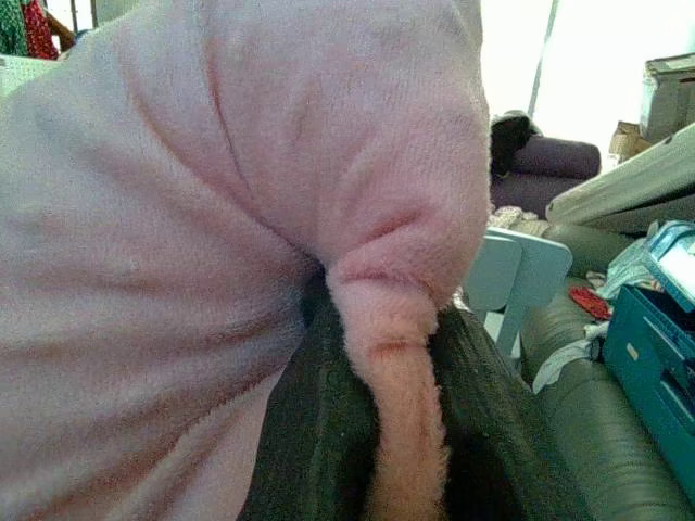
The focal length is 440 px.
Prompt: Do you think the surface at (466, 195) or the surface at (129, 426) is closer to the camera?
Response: surface at (466, 195)

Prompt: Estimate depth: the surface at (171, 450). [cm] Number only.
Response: 9.3

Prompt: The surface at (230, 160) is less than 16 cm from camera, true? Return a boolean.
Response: true

